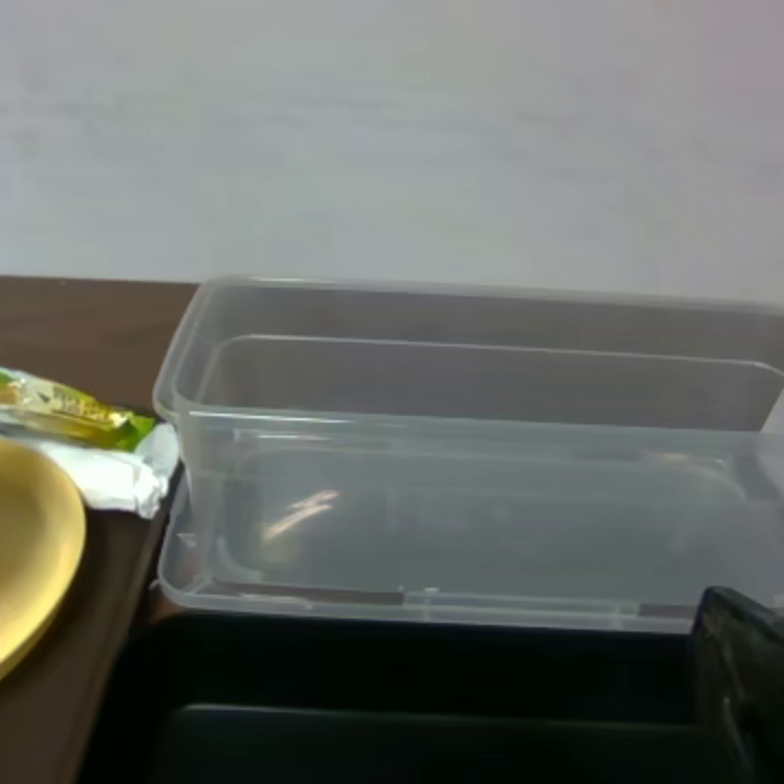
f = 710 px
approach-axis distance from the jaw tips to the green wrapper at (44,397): 28.1 centimeters
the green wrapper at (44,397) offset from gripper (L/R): left by 16.1 centimeters
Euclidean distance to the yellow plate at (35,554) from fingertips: 25.2 centimeters
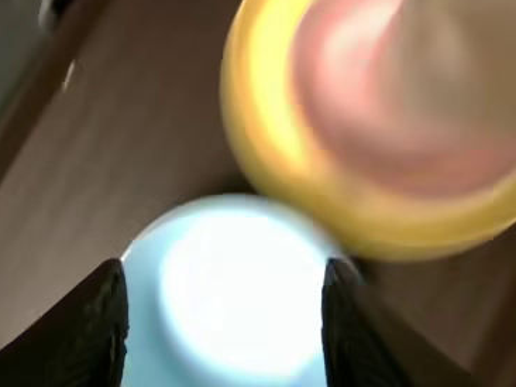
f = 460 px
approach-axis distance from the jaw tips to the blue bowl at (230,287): 11.5 centimeters
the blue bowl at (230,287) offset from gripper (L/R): right by 0.6 centimeters
